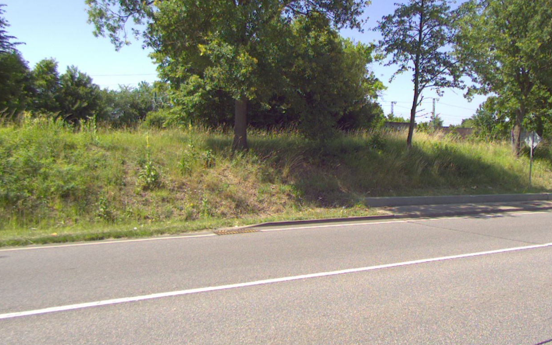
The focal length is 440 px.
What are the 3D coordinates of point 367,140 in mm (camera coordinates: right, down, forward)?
(4213, -1396, 20115)

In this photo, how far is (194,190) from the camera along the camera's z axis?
1362 cm

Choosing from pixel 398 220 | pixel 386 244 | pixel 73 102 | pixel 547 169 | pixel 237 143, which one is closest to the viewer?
pixel 386 244

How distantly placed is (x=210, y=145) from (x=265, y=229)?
24.5ft

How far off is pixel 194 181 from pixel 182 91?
1230cm

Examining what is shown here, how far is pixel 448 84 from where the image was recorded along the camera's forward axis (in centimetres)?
1939

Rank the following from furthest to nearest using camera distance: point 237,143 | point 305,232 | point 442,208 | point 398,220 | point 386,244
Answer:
point 237,143 > point 442,208 > point 398,220 > point 305,232 > point 386,244

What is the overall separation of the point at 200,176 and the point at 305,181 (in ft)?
12.4

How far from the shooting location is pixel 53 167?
11.6m

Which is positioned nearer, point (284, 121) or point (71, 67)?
point (284, 121)

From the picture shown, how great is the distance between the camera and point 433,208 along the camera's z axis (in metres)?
13.9

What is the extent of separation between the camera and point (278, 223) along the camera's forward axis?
1059cm

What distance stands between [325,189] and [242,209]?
325 centimetres

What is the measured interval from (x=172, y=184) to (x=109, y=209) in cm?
219

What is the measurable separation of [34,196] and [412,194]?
11508 mm

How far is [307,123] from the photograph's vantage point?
16734 millimetres

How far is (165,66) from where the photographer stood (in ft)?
90.0

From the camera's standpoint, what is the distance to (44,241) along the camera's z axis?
834cm

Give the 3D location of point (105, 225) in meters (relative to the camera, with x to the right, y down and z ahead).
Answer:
(-3.93, 1.18, 10.30)

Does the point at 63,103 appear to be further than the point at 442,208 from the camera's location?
Yes

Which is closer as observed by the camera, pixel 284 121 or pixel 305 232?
pixel 305 232

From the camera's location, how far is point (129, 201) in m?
12.4

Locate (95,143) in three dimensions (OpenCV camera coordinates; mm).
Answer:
(-5953, -911, 14722)
